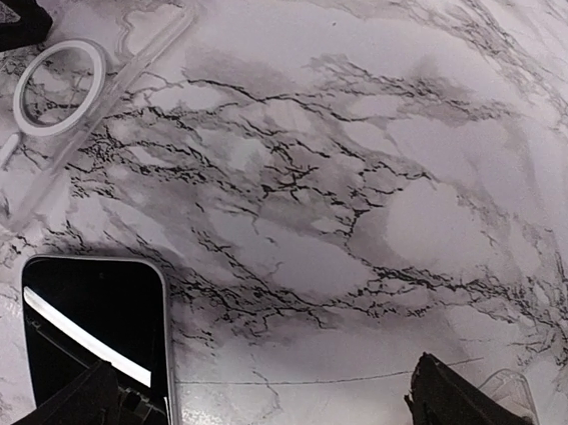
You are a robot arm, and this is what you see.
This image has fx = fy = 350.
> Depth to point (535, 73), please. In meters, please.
0.177 meters.
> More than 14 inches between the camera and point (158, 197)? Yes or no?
No.
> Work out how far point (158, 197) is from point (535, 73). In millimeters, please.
242 millimeters.
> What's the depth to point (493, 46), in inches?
6.8 inches.
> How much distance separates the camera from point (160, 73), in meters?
0.147 meters.
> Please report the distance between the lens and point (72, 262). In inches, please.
4.9 inches.
